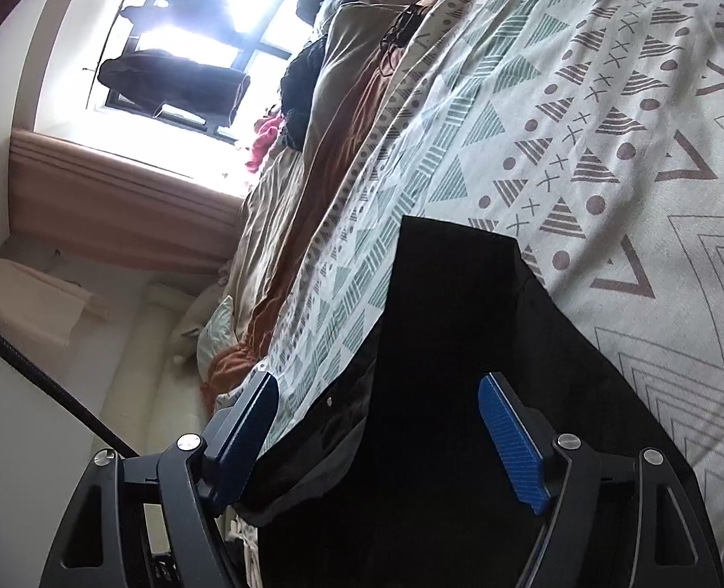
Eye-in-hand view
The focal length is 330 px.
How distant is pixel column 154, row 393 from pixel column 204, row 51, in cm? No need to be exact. Around 192 cm.
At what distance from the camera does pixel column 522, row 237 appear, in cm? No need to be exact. Its depth is about 27 cm.
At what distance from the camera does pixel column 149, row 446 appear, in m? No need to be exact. Pixel column 149, row 446 sits about 1.03 m away.
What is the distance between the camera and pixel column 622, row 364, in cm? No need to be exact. Depth: 16 cm.
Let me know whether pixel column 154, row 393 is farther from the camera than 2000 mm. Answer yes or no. no
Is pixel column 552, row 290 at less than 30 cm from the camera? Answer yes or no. yes
